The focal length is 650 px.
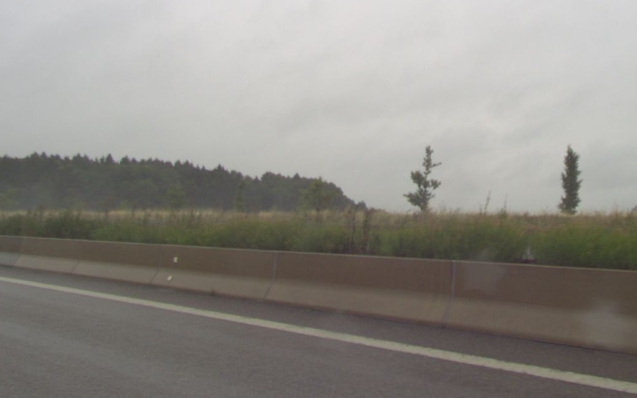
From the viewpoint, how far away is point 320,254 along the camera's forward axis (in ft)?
33.9

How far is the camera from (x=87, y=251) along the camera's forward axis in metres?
15.5

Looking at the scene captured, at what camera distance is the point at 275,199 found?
1178cm

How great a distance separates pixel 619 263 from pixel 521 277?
1085mm

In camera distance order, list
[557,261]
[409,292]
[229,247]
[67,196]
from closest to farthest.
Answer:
[557,261], [409,292], [229,247], [67,196]

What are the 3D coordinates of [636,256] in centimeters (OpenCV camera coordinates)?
(334, 58, 653)

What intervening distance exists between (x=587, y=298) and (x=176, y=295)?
7610mm

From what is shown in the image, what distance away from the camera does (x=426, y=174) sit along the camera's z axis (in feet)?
134

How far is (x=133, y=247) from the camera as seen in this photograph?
13872 mm

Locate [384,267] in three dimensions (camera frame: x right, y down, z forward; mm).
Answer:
(907, 907, 8901)

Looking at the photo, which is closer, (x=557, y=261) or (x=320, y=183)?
(x=557, y=261)

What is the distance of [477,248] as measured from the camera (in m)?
8.04

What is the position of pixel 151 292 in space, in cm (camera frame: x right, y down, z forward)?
(-306, 171, 1267)

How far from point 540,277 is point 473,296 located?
37.0 inches

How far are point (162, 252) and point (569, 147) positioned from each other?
1057 inches

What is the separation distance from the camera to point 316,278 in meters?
9.78

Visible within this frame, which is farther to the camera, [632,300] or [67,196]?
[67,196]

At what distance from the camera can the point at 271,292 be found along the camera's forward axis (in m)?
10.3

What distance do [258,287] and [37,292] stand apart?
4.83m

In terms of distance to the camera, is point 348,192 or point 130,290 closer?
point 348,192

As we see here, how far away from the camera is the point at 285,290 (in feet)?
33.4

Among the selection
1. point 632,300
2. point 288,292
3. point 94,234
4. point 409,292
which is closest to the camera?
point 632,300

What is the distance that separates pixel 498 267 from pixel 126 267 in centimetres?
880
